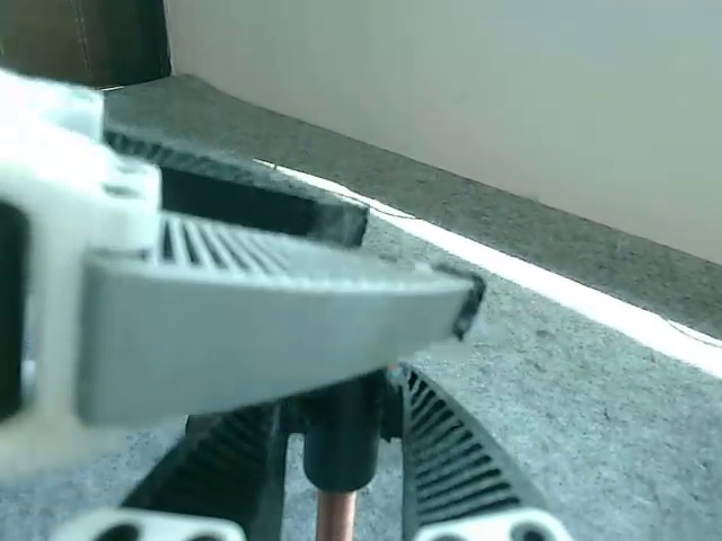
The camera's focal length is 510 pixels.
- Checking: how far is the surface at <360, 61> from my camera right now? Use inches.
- 20.4 in
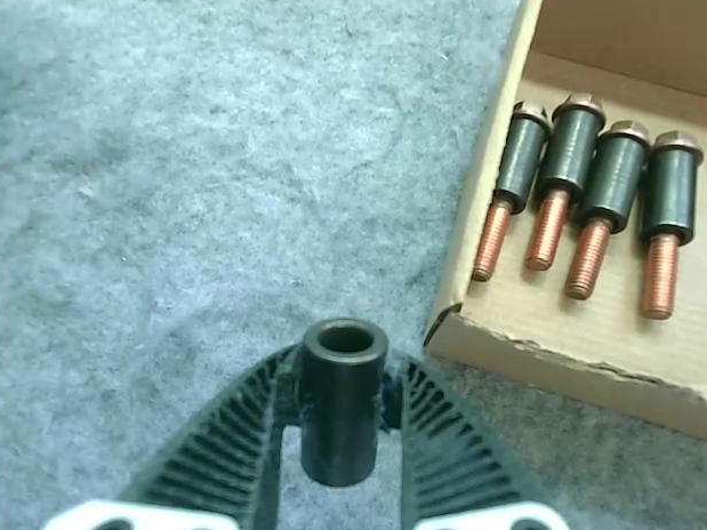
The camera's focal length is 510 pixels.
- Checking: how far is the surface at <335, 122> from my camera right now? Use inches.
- 8.5 in
